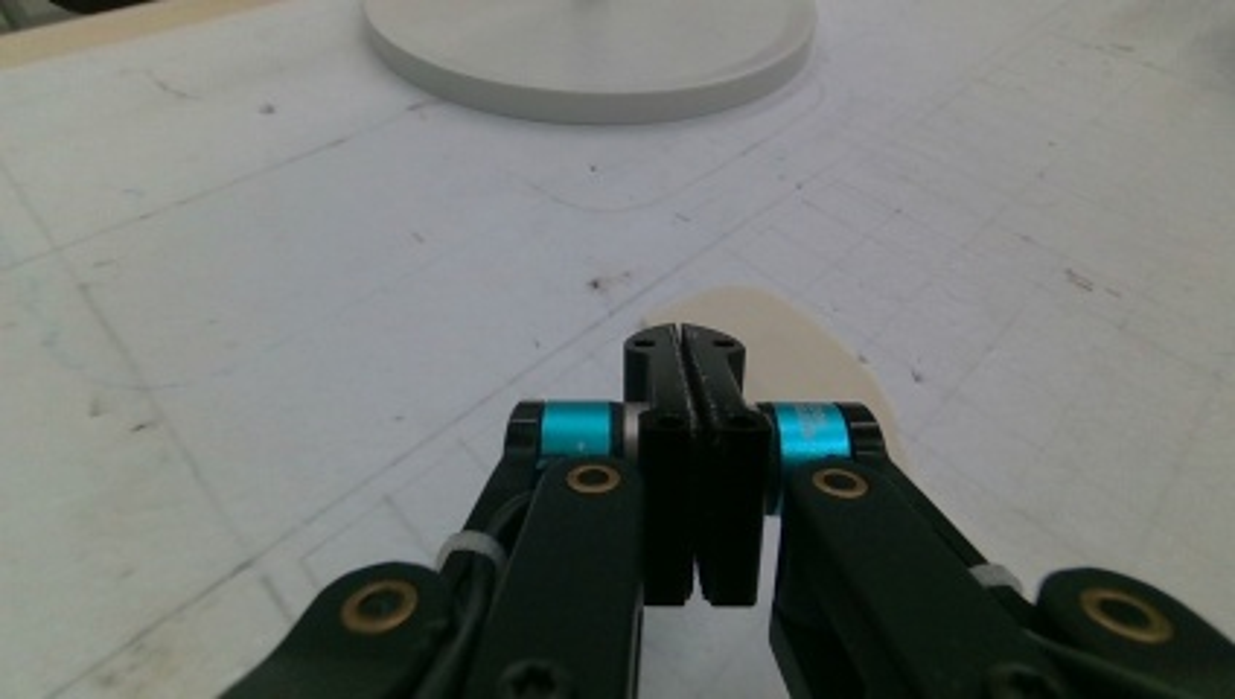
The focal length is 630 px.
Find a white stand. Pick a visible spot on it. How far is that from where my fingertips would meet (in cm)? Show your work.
Where the fingertips would meet: at (671, 391), depth ≈ 11.4 cm
White stand: at (578, 62), depth ≈ 25.0 cm
Forward = object depth − fingertip depth = 25.0 − 11.4 = 13.6 cm
Right of the fingertips ≈ -2.5 cm
Down from the fingertips ≈ -12.2 cm
Total distance = √(forward² + right² + down²) = √(13.6² + (-2.5)² + (-12.2)²) = 18.4 cm
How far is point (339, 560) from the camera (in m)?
0.129
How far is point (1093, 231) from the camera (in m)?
0.213
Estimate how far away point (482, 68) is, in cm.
24.3
